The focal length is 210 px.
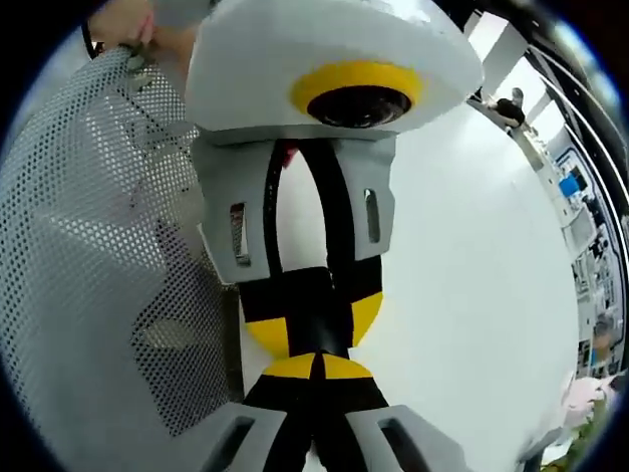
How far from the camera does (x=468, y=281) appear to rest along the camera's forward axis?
18.4cm

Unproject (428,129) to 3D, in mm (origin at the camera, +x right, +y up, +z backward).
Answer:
(205, 198, -308)

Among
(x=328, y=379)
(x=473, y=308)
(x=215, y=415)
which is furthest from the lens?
(x=473, y=308)

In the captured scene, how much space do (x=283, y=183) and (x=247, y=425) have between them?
0.17m

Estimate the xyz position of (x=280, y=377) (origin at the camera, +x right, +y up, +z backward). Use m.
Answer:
(-0.015, -0.059, -0.074)

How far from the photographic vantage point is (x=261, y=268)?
8.6cm

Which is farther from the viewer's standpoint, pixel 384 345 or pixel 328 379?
pixel 384 345

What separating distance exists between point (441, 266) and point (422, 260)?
0.03 m

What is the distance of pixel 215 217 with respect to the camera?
76 millimetres

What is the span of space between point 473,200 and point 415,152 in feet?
0.37

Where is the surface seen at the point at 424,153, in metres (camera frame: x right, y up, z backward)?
(0.160, 0.124, -0.263)

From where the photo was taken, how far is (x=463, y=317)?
0.17 m

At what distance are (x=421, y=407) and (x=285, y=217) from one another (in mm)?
206

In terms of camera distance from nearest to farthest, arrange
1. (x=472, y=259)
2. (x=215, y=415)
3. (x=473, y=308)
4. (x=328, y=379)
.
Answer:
1. (x=215, y=415)
2. (x=328, y=379)
3. (x=473, y=308)
4. (x=472, y=259)

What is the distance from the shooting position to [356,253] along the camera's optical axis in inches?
3.93

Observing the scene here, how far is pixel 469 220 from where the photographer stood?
226mm

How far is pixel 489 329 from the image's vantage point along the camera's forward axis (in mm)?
164

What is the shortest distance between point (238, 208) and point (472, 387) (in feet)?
0.87

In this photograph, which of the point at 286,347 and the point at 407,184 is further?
the point at 407,184

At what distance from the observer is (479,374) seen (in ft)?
0.46

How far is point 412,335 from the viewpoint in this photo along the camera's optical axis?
5.86 inches

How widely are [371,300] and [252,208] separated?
79mm

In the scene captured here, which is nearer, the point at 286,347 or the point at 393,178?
the point at 286,347
